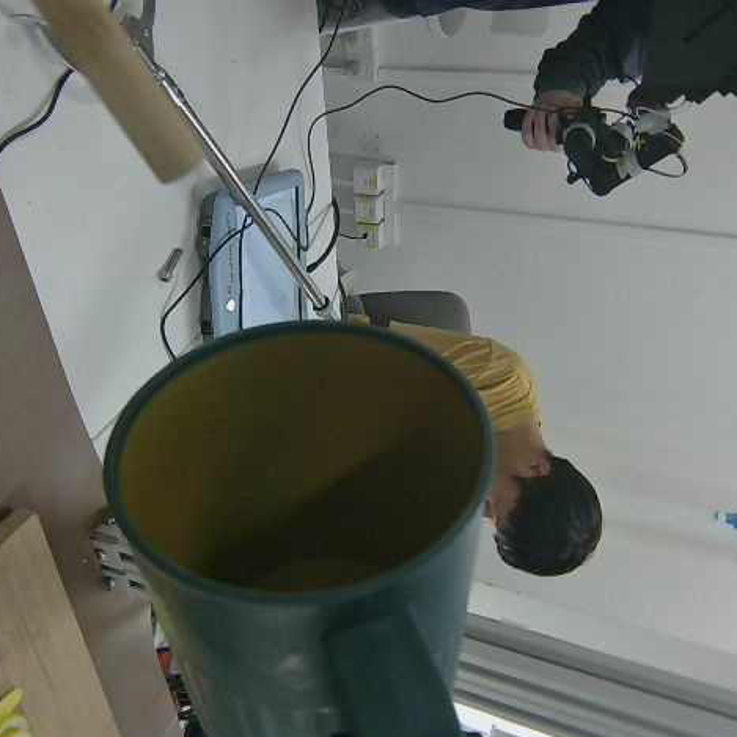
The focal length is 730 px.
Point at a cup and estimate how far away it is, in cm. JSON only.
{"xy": [299, 467], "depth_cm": 19.1}
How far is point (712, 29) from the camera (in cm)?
76.0
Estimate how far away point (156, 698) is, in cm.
68.7
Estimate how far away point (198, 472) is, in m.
0.177
